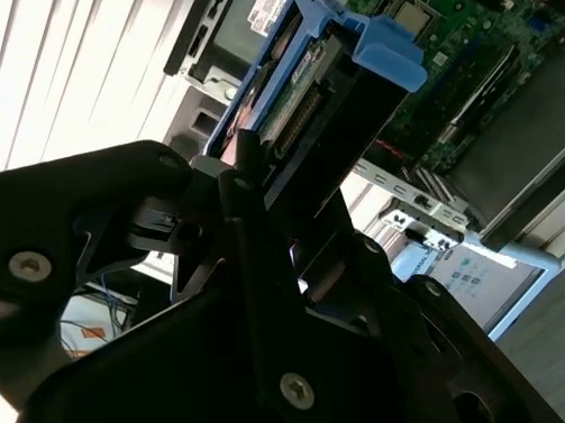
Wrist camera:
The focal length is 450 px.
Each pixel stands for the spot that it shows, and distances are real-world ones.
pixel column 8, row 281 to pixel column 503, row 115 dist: 0.56 metres.
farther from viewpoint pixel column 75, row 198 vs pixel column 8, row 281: Pixel column 75, row 198.
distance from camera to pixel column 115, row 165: 0.10 metres.
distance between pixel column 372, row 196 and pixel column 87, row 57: 0.40 metres.
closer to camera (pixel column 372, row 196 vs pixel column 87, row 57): Pixel column 87, row 57.
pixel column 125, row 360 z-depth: 0.06 metres.
